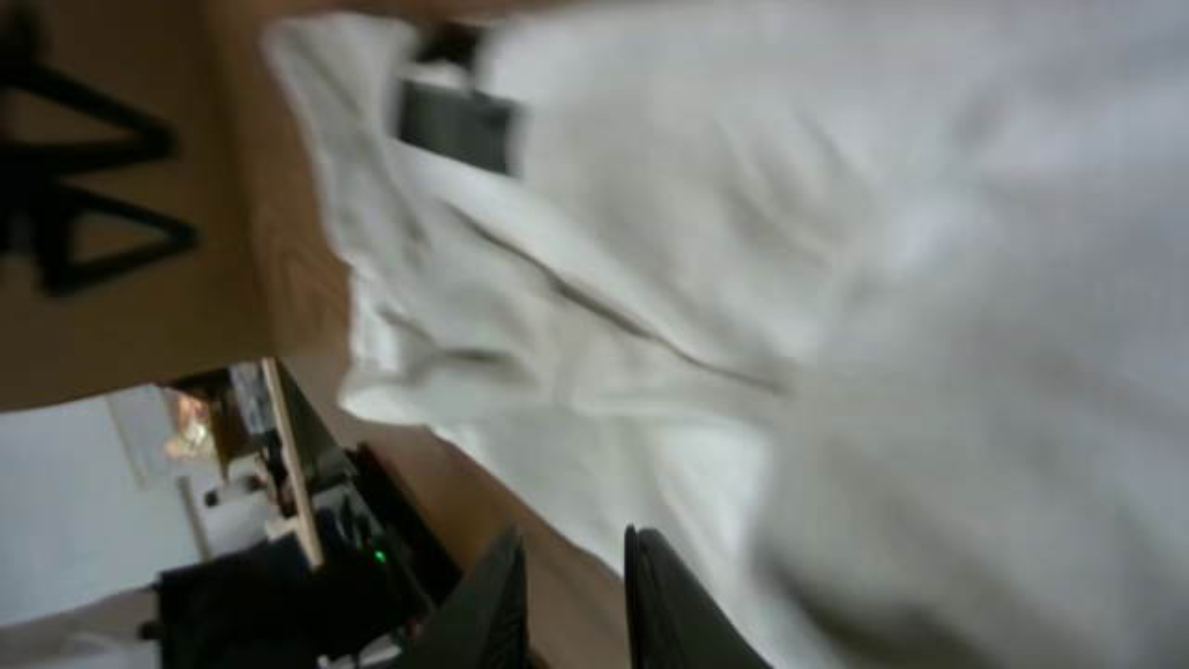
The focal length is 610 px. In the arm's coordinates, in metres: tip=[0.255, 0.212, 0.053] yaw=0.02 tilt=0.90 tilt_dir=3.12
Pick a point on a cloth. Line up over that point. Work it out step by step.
Cloth: at (786, 331)
Where the gripper would land: (839, 413)
Error right in the image ≈ -0.008 m
Error up in the image ≈ 0.020 m
Image right, in the arm's axes = (cos(yaw), sin(yaw)) = (cos(0.02), sin(0.02)) = (1.000, 0.020)
Image up, in the arm's axes = (-sin(yaw), cos(yaw)) = (-0.020, 1.000)
Move = error right * image right + error up * image up = -0.008 * (1.000, 0.020) + 0.020 * (-0.020, 1.000) = (-0.008, 0.020) m
New position = tip + move = (0.255, 0.212) + (-0.008, 0.020) = (0.247, 0.232) m
Length of the move = sqrt((-0.008)^2 + 0.020^2) = 0.022 m
Lined up to begin with (within 0.02 m)? 0.022 >= 0.02, so no
